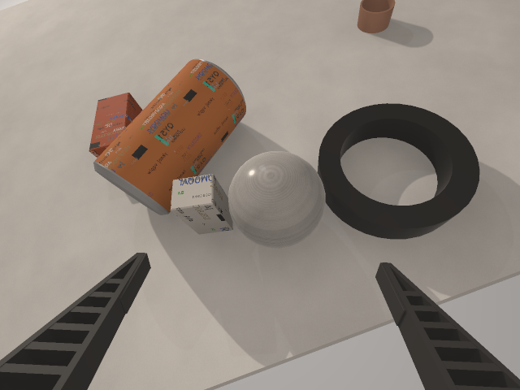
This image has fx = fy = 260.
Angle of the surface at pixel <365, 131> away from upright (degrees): 0
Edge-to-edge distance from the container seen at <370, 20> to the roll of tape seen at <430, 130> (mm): 128
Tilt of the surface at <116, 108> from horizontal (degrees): 0
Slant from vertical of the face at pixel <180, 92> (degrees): 82
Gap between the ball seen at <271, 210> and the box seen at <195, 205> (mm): 6
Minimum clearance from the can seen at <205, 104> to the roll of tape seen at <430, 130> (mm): 75
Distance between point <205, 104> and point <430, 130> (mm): 172
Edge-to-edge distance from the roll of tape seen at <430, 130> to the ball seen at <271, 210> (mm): 6
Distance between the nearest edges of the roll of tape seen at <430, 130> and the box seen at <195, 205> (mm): 75
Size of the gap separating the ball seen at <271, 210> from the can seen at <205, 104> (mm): 39
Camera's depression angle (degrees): 62
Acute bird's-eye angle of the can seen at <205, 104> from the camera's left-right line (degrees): 58
